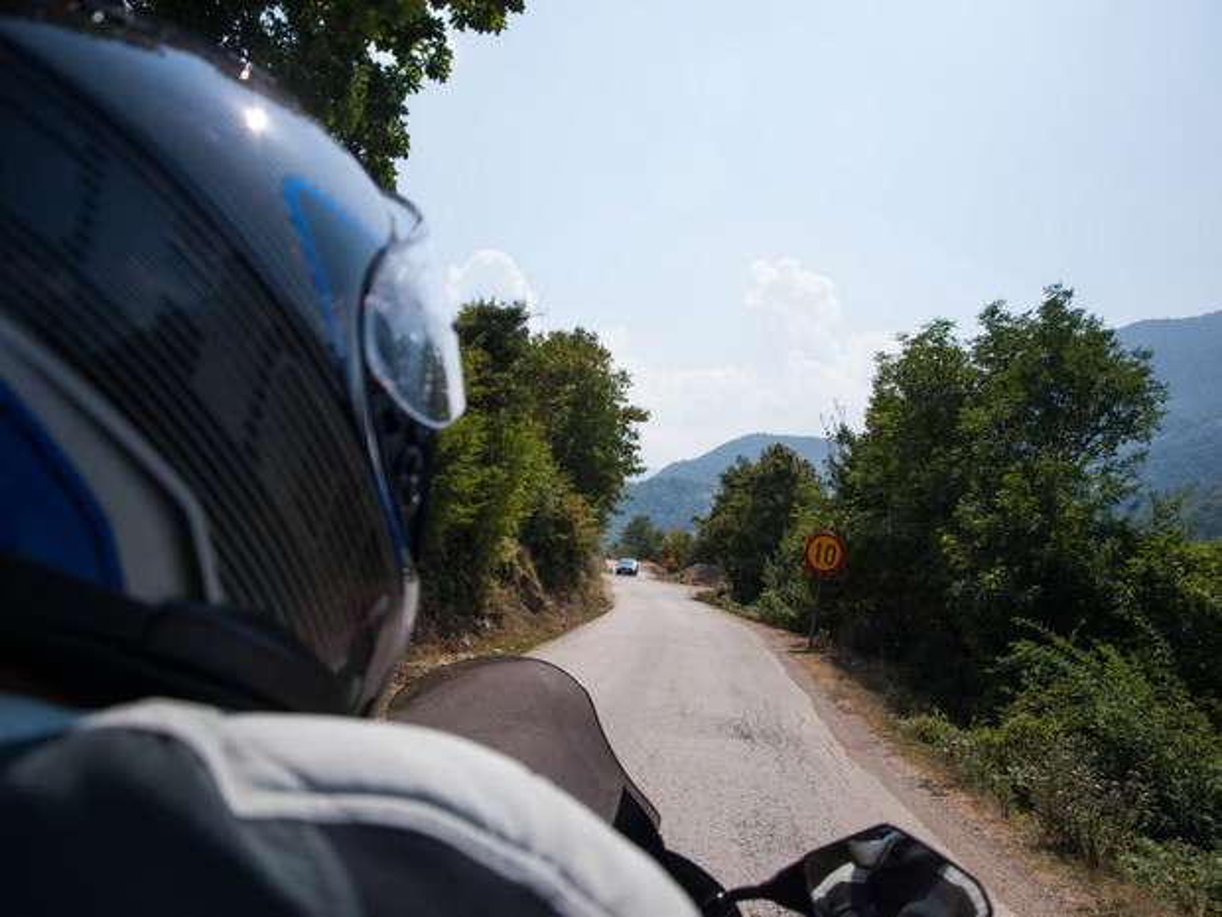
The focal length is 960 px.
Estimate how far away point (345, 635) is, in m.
0.952
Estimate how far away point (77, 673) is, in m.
0.891
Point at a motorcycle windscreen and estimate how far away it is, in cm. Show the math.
Pixel: (529, 728)
Opposite edges: (430, 673), (659, 817)
Span in pixels = √((659 - 430)² + (817 - 673)²) = 271 px
Actual span ≈ 33.0 cm
Distance = focal length · actual span / span in pixels = 960 · 33.0 / 271 = 116.9 cm
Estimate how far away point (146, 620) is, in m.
0.897
